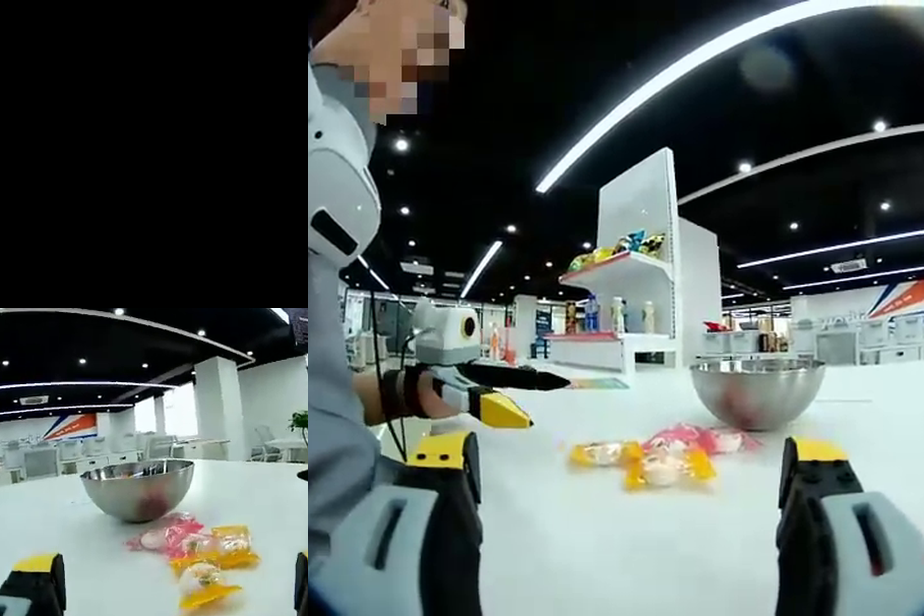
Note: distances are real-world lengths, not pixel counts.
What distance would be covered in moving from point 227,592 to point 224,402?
14.806ft

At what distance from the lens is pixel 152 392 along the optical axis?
618.9 centimetres

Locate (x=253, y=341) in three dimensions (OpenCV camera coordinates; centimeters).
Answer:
(200.9, -252.9, 359.6)

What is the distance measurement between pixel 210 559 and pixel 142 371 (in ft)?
18.45

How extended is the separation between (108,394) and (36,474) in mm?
4877

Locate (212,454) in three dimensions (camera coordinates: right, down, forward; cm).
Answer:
(110.2, -13.1, 392.1)

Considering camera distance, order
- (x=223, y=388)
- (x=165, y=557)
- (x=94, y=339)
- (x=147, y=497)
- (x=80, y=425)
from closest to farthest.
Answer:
(x=165, y=557) < (x=147, y=497) < (x=94, y=339) < (x=223, y=388) < (x=80, y=425)

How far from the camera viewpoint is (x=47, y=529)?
1.136 ft

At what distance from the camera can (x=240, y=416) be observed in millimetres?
4466

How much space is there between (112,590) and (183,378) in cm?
600.8

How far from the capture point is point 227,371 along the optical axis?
428.9cm

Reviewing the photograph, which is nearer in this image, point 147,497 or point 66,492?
point 147,497

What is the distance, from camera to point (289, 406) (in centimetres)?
408.6

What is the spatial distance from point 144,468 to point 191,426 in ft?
17.95

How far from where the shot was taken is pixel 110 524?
0.36m

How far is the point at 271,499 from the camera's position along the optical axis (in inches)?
14.58

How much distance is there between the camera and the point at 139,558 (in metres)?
0.24

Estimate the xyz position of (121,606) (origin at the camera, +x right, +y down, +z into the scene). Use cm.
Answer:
(-3.3, 12.7, 15.8)

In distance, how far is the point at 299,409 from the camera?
12.760 feet

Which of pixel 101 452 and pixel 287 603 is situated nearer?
pixel 287 603

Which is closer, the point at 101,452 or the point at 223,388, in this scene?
the point at 101,452

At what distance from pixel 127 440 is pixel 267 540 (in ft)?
8.55

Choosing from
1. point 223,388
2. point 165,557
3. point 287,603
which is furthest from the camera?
point 223,388
